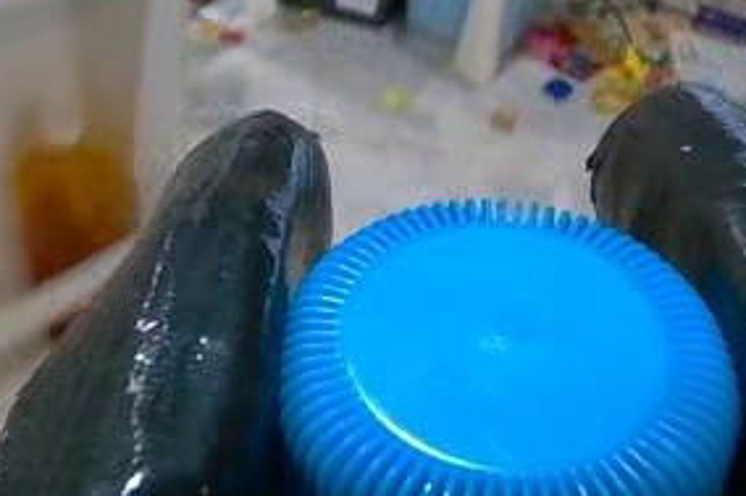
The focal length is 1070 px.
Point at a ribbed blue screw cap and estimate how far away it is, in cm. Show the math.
Pixel: (503, 408)
Edge pixels: (285, 447), (734, 447)
Apparent span = 734 − 285 = 449 px
Actual span ≈ 2.7 cm
Distance = focal length × actual span / apparent span = 1070 × 2.7 / 449 = 6.4 cm
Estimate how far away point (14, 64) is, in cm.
70.7
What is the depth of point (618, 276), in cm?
7.3
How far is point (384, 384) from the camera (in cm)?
6.6
